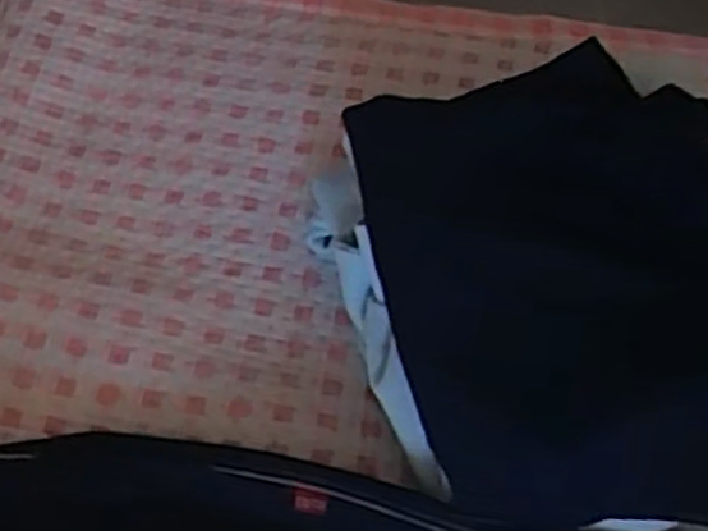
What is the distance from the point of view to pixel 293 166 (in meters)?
0.644

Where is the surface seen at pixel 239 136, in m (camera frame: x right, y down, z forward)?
(-0.079, -0.089, 0.644)

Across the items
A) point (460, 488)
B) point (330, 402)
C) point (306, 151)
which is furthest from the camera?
point (306, 151)

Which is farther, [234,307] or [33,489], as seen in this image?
[234,307]

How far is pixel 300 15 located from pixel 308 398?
0.300 metres

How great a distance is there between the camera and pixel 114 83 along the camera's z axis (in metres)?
0.668

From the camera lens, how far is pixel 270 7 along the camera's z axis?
712 millimetres

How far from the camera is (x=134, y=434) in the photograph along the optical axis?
545mm

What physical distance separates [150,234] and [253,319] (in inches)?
3.59

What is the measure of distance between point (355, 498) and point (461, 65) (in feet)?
1.095

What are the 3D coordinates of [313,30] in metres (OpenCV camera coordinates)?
(-0.030, -0.177, 0.700)

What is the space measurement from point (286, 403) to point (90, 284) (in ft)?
0.474

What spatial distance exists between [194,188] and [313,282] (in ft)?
0.341

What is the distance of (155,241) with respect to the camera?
2.020ft

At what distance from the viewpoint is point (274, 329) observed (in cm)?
59.9

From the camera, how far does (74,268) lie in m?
0.600

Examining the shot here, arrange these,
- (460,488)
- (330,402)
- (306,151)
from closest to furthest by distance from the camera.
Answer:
(460,488)
(330,402)
(306,151)

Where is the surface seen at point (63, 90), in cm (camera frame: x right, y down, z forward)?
(-21.0, -12.6, 66.3)

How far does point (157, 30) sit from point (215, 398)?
0.290 m

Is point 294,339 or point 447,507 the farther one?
point 294,339

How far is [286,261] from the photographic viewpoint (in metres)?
0.616

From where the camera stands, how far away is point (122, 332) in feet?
1.887
